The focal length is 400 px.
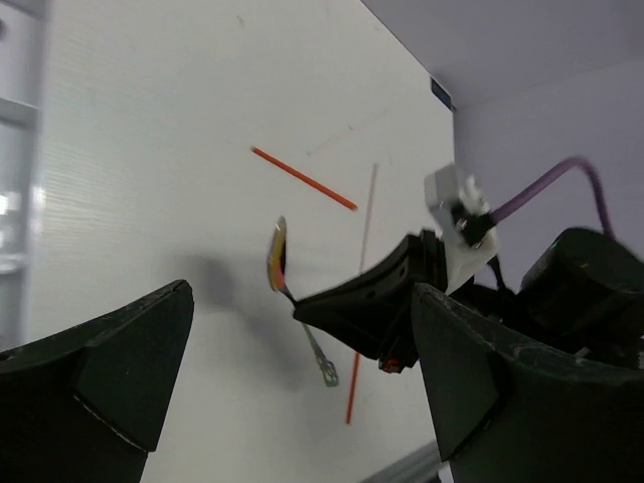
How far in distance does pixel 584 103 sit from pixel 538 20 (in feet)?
0.74

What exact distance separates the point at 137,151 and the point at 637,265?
0.36 metres

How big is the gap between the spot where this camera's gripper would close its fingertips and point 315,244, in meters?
0.34

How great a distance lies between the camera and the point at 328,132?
520 millimetres

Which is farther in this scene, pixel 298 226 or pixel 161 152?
pixel 298 226

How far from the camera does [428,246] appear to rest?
0.29m

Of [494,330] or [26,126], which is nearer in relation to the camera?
[494,330]

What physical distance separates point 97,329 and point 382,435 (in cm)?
55.7

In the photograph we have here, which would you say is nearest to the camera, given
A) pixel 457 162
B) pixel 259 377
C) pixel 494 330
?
pixel 494 330

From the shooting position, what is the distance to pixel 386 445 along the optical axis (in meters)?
0.57

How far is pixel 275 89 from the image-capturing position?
448 millimetres

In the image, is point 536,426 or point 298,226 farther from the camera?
point 298,226

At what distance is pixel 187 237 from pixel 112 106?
12.1 centimetres

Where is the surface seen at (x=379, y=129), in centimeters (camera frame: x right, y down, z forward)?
(10.4, -18.4, 62.5)

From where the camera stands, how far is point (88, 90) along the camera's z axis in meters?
0.29

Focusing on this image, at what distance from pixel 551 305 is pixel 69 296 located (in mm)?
326

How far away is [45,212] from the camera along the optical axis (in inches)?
10.57

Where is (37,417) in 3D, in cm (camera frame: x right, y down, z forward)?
(-4.8, 3.0, 6.8)

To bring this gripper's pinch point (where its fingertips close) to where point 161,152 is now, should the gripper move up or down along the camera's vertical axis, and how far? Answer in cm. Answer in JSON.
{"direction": "up", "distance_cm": 9.6}

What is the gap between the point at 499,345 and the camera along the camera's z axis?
0.09 metres

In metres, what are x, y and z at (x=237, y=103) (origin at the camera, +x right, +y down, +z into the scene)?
(-0.079, -0.146, 0.405)

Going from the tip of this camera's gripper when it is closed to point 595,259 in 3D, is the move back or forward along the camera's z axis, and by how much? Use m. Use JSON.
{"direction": "forward", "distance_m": 0.090}

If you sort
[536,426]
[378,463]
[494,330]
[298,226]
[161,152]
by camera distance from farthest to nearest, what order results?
[378,463] → [298,226] → [161,152] → [494,330] → [536,426]

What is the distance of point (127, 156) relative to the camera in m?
0.31

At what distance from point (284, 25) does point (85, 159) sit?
29.8 centimetres

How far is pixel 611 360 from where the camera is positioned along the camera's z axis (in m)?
0.25

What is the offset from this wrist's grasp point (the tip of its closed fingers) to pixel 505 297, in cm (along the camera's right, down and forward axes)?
(14.8, 2.2, 14.4)
